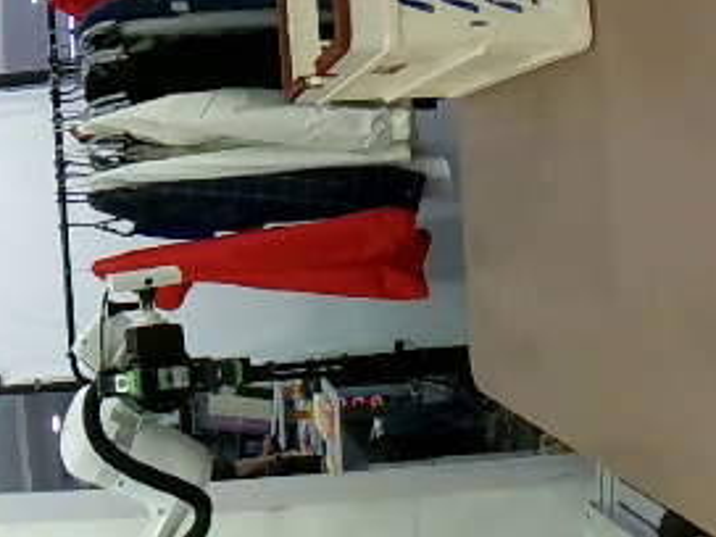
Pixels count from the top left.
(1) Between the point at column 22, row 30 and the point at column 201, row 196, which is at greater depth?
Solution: The point at column 22, row 30.
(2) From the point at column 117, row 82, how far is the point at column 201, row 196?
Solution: Approximately 0.31 metres.
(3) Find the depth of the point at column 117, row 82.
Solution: Approximately 2.00 metres.
